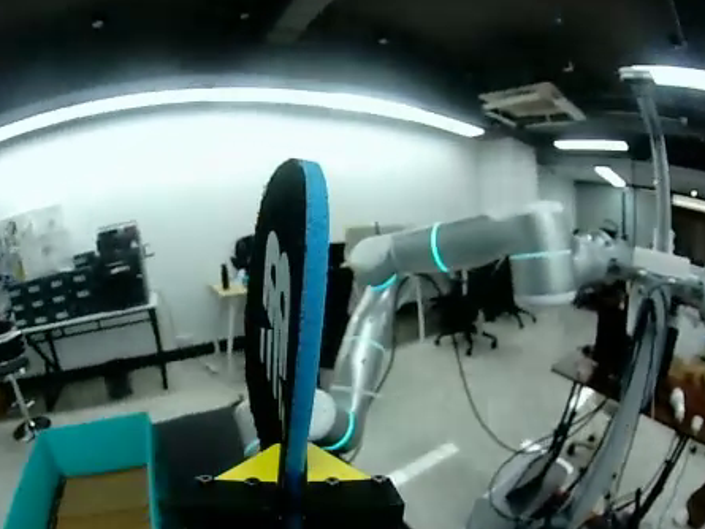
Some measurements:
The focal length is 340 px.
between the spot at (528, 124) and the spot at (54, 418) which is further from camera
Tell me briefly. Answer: The spot at (528, 124) is farther.
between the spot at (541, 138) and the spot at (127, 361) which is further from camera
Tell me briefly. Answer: The spot at (541, 138) is farther.
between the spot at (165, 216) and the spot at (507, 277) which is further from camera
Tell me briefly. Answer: The spot at (507, 277) is farther.
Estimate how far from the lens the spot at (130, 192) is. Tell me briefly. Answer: About 8.0 feet.
